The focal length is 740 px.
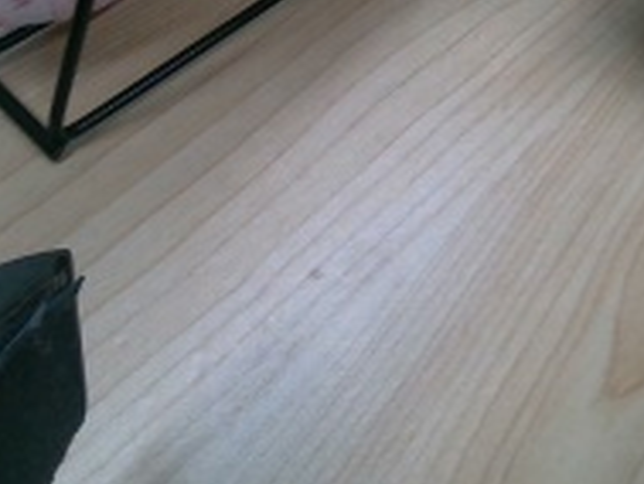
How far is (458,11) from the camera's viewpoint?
0.680 feet

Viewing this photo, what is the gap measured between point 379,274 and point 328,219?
0.02m

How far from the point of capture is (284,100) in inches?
7.33

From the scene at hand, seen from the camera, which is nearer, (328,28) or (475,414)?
(475,414)

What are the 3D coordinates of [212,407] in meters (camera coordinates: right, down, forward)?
(-0.022, 0.033, 0.149)

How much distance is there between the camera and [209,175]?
174mm

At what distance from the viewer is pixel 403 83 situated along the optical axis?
0.19 meters

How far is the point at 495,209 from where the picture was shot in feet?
0.59

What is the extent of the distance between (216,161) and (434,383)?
72 mm

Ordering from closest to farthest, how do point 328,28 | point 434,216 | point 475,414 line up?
point 475,414, point 434,216, point 328,28

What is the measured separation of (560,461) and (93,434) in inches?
3.72

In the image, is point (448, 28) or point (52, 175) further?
point (448, 28)

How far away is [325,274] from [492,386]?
0.142 feet

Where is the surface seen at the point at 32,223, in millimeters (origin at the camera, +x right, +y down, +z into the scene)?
(-64, -4, 163)

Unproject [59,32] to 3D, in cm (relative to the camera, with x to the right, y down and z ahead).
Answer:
(-6.7, -5.4, 18.8)

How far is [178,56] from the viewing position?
7.30 inches

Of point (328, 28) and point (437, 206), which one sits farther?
point (328, 28)

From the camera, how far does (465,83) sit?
19.6 centimetres

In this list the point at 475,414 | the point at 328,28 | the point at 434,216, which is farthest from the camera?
the point at 328,28

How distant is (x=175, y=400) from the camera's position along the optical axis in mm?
149

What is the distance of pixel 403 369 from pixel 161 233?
61mm

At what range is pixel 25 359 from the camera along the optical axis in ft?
0.26

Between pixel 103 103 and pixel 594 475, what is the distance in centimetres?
13.7
